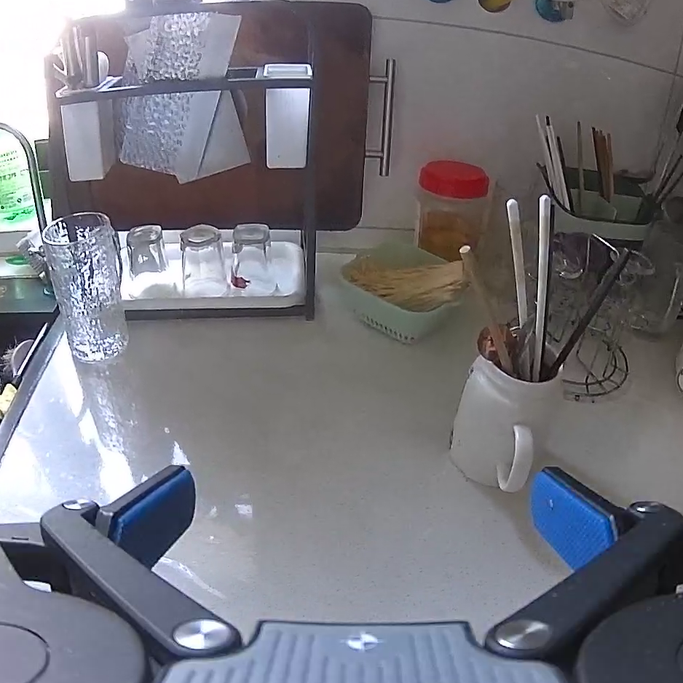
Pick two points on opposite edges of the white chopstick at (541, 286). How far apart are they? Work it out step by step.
Physical size ≈ 15.6 cm
Endpoints: (536, 381), (546, 194)
Size in the image = sqrt((546 - 536)^2 + (381 - 194)^2) = 187 px
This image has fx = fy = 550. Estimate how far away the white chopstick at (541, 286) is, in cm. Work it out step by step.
Depth = focal length * physical size / size in the image = 550 * 15.6 / 187 = 45.9 cm
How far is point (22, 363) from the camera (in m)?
0.63
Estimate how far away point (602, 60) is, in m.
0.64
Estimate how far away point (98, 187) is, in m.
0.61
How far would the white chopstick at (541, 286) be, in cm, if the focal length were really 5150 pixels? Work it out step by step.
Depth = focal length * physical size / size in the image = 5150 * 15.6 / 187 = 429.6 cm
